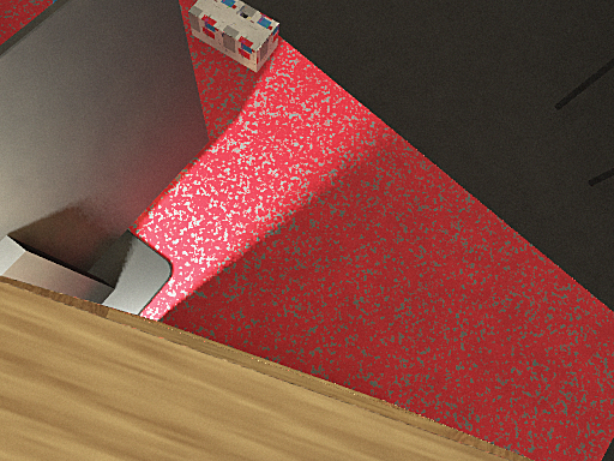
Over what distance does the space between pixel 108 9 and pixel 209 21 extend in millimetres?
458

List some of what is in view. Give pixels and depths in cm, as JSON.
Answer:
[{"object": "box", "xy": [234, 28], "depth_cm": 75.5}, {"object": "monitor", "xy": [70, 138], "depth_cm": 39.7}]

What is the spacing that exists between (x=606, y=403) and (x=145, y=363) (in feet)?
2.666

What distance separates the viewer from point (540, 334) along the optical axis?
734 millimetres

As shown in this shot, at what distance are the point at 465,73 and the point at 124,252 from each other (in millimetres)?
1780

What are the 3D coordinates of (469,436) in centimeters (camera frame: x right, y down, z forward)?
(14.5, 18.4, 38.1)

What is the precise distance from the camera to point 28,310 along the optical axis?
0.619 ft

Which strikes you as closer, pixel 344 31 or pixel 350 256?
pixel 350 256

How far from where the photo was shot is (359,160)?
78.2cm

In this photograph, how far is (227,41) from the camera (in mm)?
768

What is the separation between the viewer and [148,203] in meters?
0.632

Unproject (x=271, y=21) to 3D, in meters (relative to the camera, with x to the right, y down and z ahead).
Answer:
(-0.065, -0.381, 0.768)

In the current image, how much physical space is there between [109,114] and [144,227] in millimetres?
308

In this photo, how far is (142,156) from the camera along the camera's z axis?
53.0 centimetres

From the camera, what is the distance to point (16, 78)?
0.307 m

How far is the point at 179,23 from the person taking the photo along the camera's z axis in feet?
1.398
